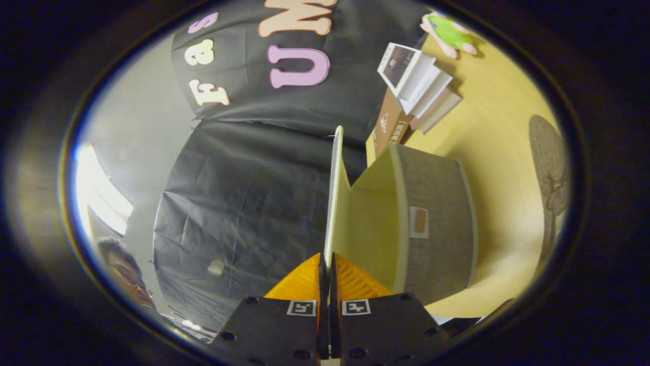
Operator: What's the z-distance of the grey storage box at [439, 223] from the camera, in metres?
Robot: about 0.169 metres
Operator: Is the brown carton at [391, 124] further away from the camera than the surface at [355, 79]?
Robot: no
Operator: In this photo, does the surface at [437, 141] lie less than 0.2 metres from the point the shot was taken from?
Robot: no
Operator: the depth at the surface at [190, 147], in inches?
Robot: about 34.2 inches
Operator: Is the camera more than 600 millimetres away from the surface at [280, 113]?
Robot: yes
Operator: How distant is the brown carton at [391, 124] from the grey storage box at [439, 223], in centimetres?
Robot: about 39.3 centimetres
